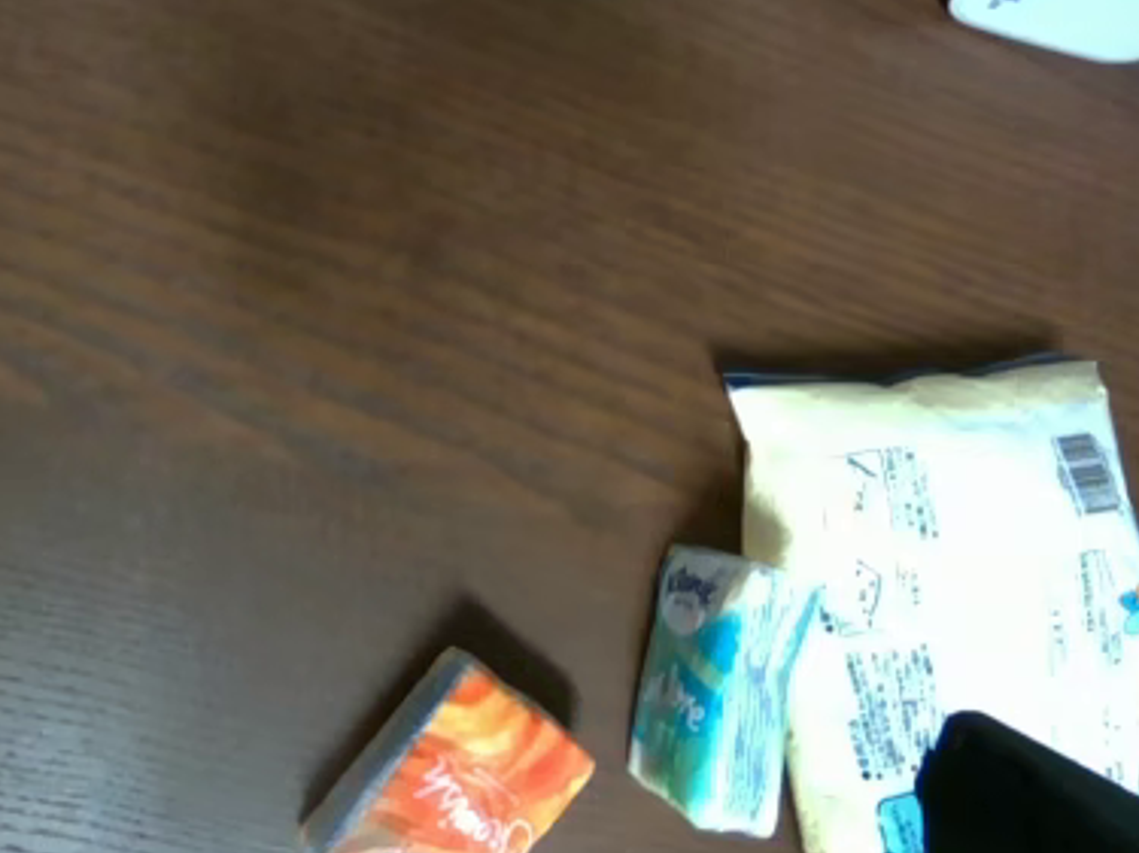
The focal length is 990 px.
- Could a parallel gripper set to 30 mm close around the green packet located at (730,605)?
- no
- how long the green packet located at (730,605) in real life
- 74 mm
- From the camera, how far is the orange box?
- 275 mm
